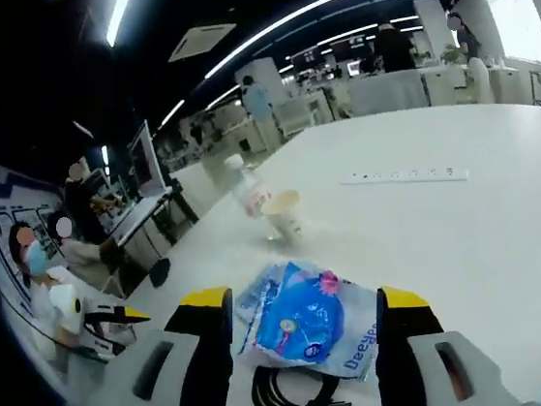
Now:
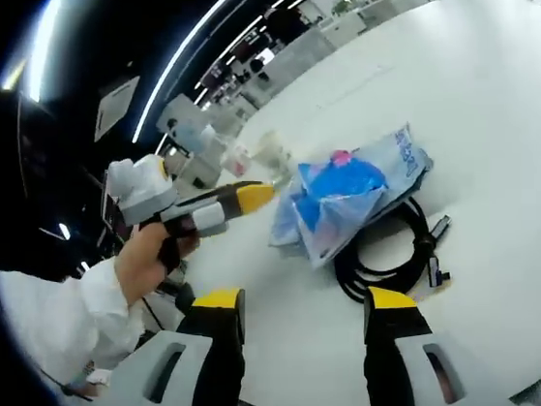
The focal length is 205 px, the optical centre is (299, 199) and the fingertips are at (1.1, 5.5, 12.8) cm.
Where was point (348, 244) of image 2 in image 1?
[271, 367]
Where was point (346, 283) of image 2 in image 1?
[259, 390]
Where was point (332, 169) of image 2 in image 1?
[315, 285]
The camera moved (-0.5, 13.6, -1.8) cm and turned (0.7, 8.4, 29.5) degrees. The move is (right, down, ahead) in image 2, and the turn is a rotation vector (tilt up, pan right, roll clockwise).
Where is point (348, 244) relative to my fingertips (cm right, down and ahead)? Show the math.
Match in image 1: (271, 367)
Lens distortion: too large to triangulate
Estimated depth ≈ 20.4 cm
Right of the camera ≈ 5.0 cm
Down from the camera ≈ 4.7 cm
Offset = (right, down, depth) - fingertips = (5.0, 4.7, 20.4) - (1.1, 5.5, 12.8) = (3.9, -0.8, 7.6) cm
Between the fingers? no
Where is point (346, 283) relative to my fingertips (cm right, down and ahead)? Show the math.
Match in image 1: (259, 390)
Lens distortion: too large to triangulate
Estimated depth ≈ 18.1 cm
Right of the camera ≈ 4.5 cm
Down from the camera ≈ 8.1 cm
Offset = (right, down, depth) - fingertips = (4.5, 8.1, 18.1) - (1.1, 5.5, 12.8) = (3.4, 2.6, 5.3) cm
Between the fingers? no
